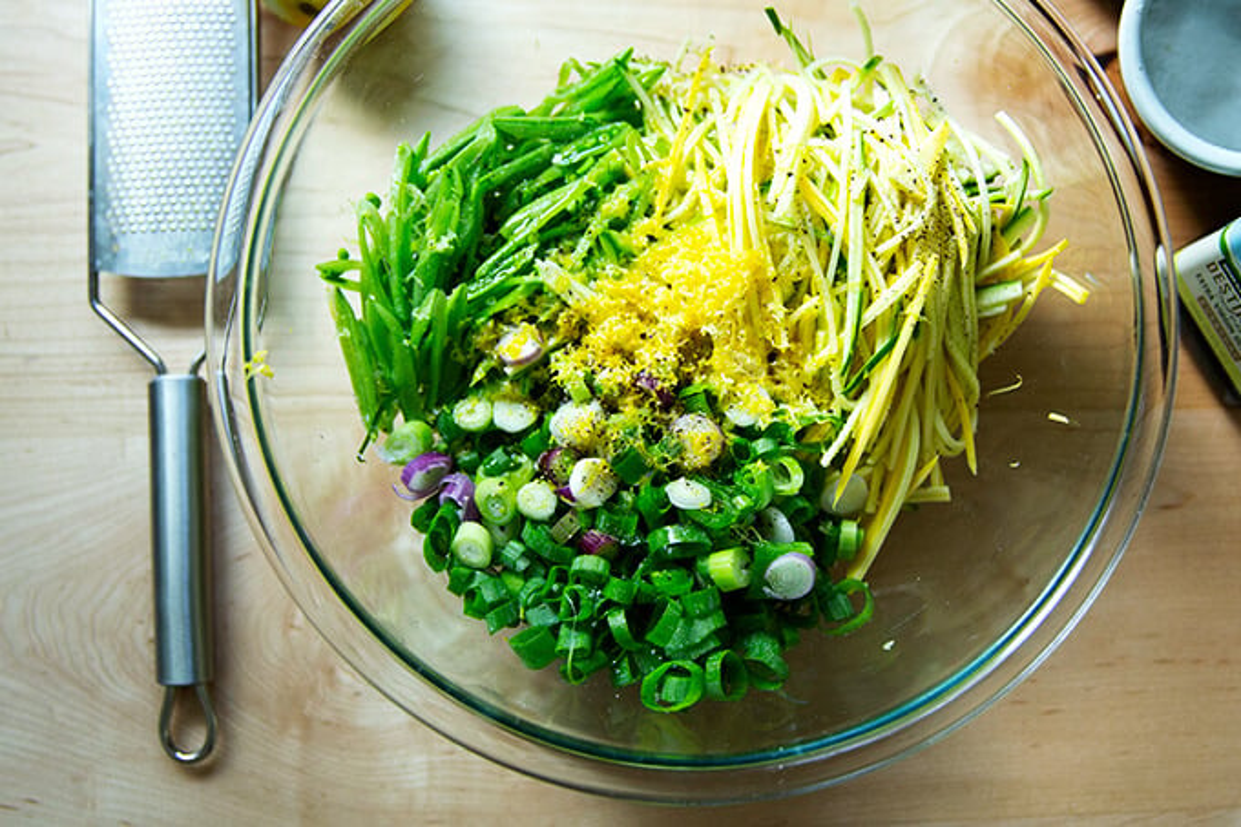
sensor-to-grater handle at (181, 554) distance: 0.455 m
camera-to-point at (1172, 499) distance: 0.476 m
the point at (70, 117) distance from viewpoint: 0.469 m
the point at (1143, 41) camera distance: 0.464 m
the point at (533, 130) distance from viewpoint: 0.426 m
